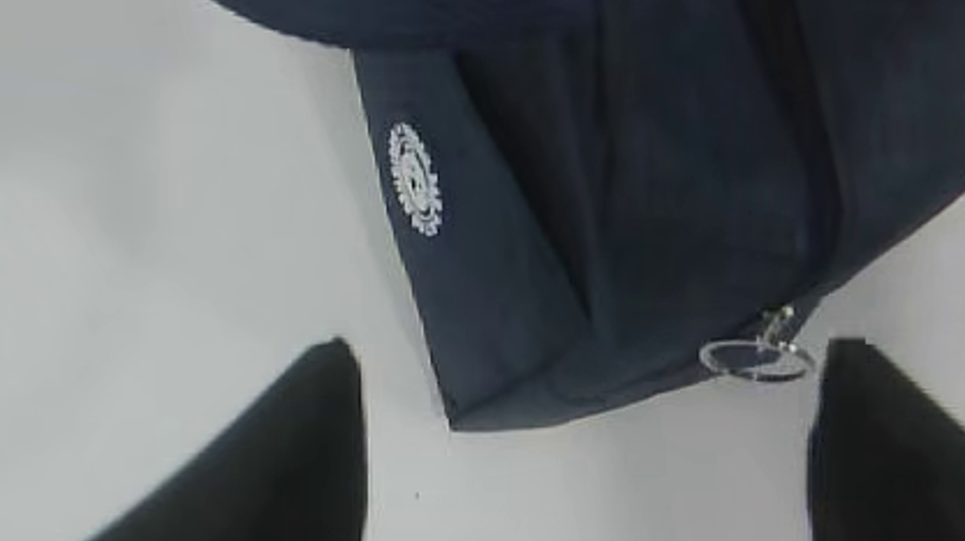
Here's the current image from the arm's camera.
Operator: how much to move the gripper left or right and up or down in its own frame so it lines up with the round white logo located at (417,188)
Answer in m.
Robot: To center the round white logo located at (417,188) on the tool axis, the gripper moves 0.047 m to the left and 0.062 m down.
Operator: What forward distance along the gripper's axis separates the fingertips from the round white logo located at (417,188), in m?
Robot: The fingertips would draw even with the round white logo located at (417,188) after a forward move of 0.196 m.
